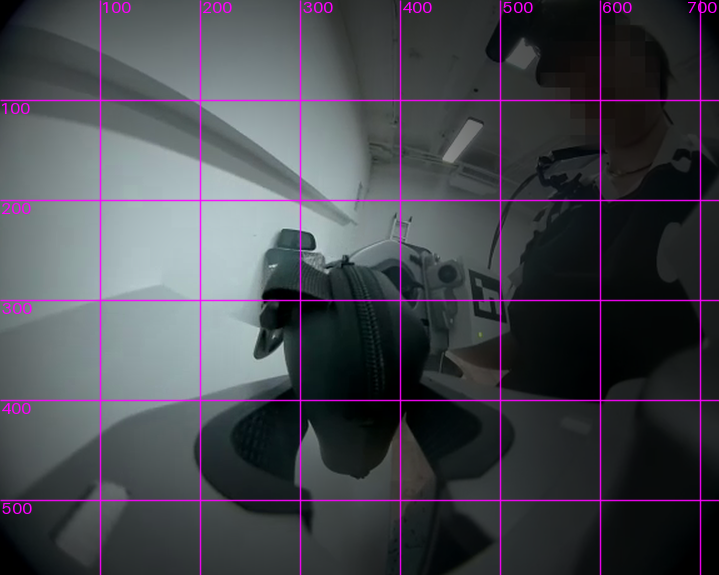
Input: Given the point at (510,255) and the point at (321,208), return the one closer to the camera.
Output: point at (321,208)
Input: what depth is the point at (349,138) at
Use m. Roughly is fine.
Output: 2.0
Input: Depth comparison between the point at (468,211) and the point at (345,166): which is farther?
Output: point at (468,211)
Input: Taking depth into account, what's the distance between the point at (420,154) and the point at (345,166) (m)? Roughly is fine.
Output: 1.9
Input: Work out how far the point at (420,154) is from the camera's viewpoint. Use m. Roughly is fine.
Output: 3.1
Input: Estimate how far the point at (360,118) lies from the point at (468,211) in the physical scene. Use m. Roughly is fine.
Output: 2.7
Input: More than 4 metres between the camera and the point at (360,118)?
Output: nope
